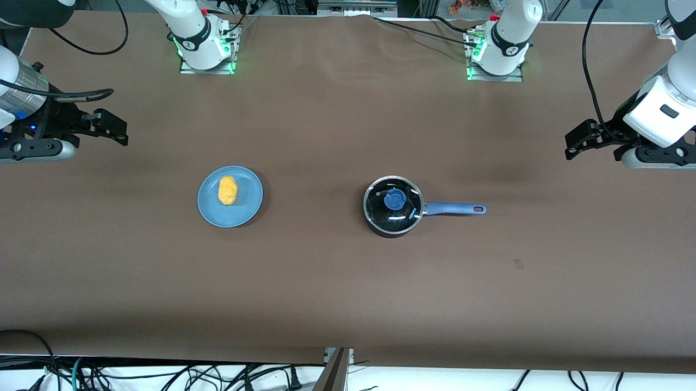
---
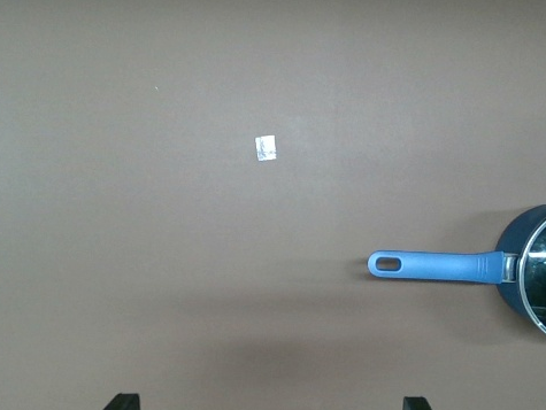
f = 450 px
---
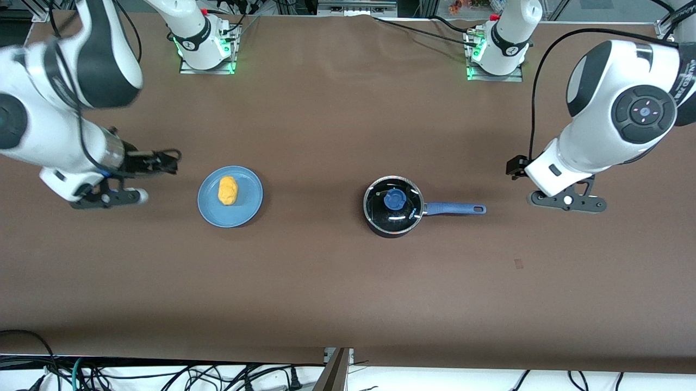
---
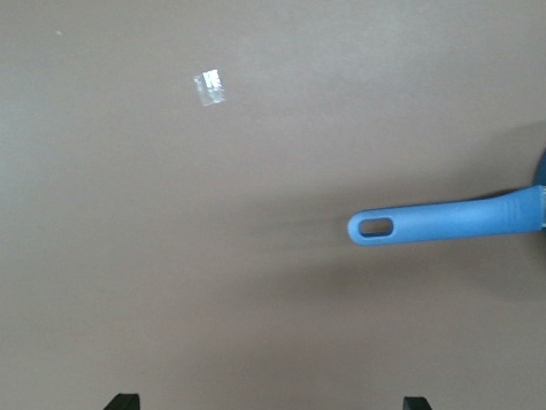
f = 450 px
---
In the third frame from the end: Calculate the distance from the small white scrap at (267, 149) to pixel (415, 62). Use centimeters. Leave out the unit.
22.0

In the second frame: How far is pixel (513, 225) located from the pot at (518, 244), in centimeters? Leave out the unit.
5.3

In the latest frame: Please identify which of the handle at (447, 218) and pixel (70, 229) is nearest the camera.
handle at (447, 218)

